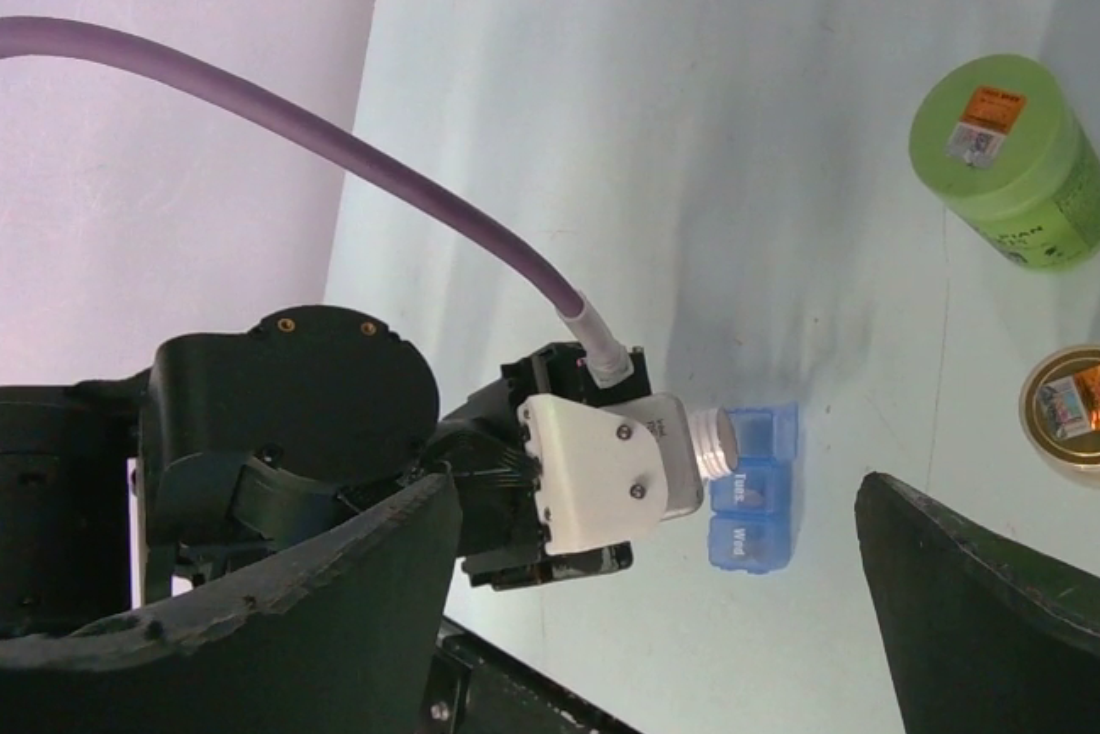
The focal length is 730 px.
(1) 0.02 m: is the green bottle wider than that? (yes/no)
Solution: Yes
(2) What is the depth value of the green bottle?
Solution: About 0.236 m
